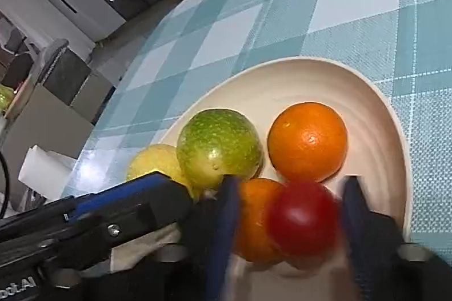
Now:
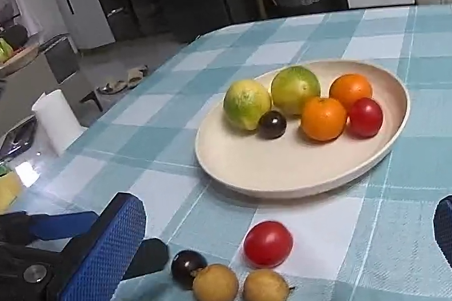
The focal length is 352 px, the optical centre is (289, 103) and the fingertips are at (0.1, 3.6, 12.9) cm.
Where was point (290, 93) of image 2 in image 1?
[198, 176]
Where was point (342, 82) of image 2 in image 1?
[283, 129]
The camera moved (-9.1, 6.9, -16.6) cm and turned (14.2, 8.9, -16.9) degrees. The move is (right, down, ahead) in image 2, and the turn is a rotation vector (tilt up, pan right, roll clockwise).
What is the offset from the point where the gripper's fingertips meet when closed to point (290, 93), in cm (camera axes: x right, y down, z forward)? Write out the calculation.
In image 1: (198, 176)
Lens distortion: small
With the camera's turn undone = (198, 176) rotated by (-14.2, -8.9, 16.9) degrees = (93, 237)
Disparity in x = 93 - 290 = -197 px
Pixels from centre = 93 - 289 = -196 px
Depth = (focal length × move right - pixels from centre × move ahead) / disparity = (352 × (-9.1) - (-196) × (-16.6)) / (-197) = (-3203.2 - 3253.6) / (-197) = -6456.8 / (-197) = 32.8 cm
Right of the camera = (x - centre x) × depth / focal length = (290 - 289) × 32.8 / 352 = 0.1 cm
Down from the camera = (y - centre y) × depth / focal length = (93 - 103) × 32.8 / 352 = -0.9 cm
From the fingertips = (right, down, depth) - fingertips = (0.1, -0.9, 32.8) - (0.1, 3.6, 12.9) = (0.0, -4.5, 19.9) cm
If I closed now, would that point be between the fingertips? no
